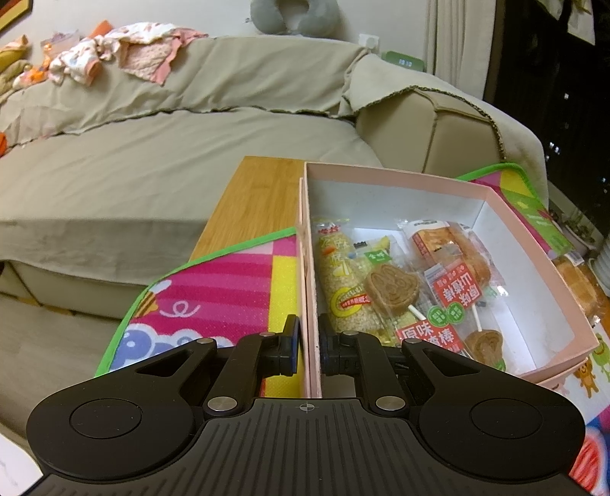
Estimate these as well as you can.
[INFO] larger camera distance the spot at <307, 117> or the spot at <246, 350>: The spot at <307, 117>.
[INFO] the spot at <510, 196> depth: 40.6 centimeters.
[INFO] the spot at <451, 399> depth: 5.6 centimeters.
[INFO] camera-to-spot at <490, 319> distance: 18.3 centimeters.
[INFO] lens-to-spot at <508, 187> distance: 41.8 centimeters.
[INFO] the spot at <140, 269> z distance from camera: 49.8 centimeters.
